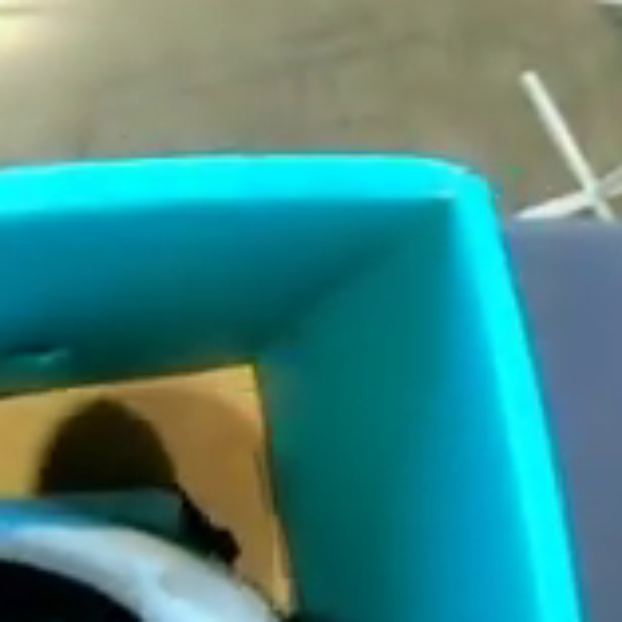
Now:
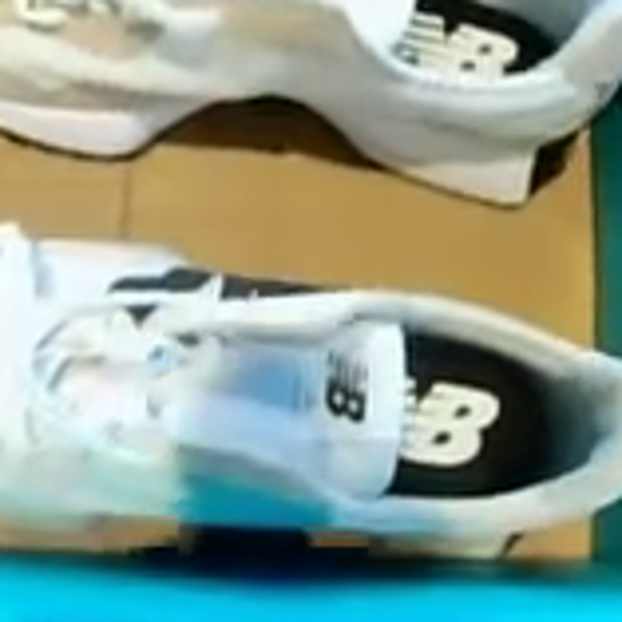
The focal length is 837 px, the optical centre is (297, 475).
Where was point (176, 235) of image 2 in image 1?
out of view
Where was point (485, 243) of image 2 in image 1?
out of view
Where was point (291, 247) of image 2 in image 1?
out of view
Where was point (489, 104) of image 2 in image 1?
out of view
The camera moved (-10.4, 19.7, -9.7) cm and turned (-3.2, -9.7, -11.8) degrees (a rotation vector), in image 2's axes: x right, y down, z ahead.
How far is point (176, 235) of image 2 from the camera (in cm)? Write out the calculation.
In image 1: out of view, so can't triangulate
Depth ≈ 33.0 cm
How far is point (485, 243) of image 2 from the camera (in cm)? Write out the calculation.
In image 1: out of view, so can't triangulate
Depth ≈ 34.8 cm
